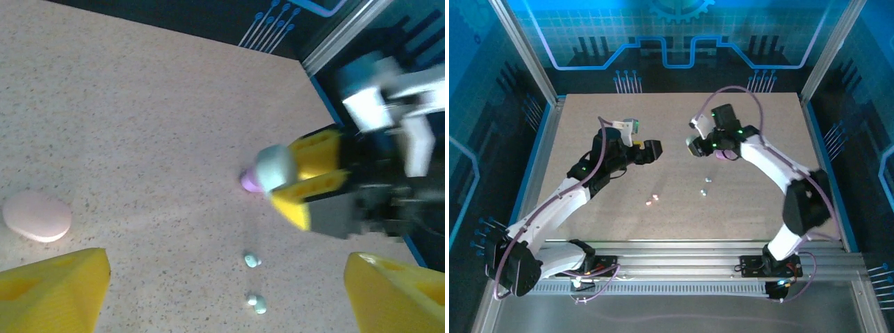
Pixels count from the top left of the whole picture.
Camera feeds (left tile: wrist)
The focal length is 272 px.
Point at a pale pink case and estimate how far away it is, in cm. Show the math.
Position in the image: (37, 216)
Edge pixels: (26, 237), (46, 194)
Apparent span = sqrt((46 - 26)**2 + (237 - 194)**2) = 47 px
True span ~ 4.4 cm
Distance = focal length * true span / apparent span = 272 * 4.4 / 47 = 25.5 cm
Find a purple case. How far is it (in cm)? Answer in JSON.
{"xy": [249, 182], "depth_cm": 42.7}
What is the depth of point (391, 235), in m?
0.197
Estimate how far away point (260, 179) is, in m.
0.233
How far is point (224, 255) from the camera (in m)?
0.368
